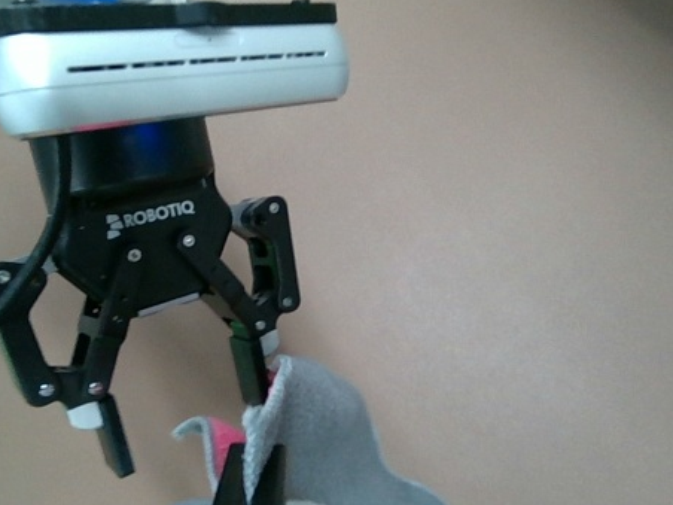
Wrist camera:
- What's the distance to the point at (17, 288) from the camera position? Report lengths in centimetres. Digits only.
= 22.4
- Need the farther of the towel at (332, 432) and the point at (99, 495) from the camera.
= point at (99, 495)
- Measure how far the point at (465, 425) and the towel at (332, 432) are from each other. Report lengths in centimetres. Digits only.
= 32.3
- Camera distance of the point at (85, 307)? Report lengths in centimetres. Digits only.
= 26.1
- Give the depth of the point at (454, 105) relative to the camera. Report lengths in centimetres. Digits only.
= 58.2
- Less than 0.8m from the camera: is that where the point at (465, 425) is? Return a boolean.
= True
